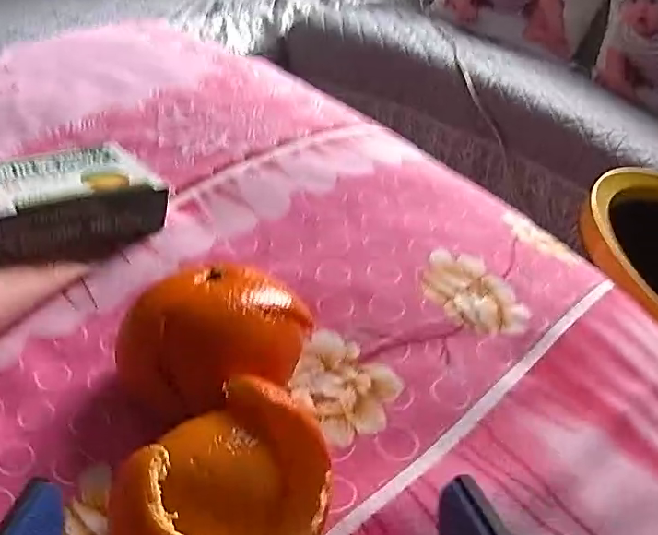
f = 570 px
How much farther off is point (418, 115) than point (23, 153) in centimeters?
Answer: 68.9 centimetres
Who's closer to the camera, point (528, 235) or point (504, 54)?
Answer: point (528, 235)
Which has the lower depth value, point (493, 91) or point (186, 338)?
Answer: point (186, 338)
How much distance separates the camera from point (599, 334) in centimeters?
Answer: 22.6 centimetres
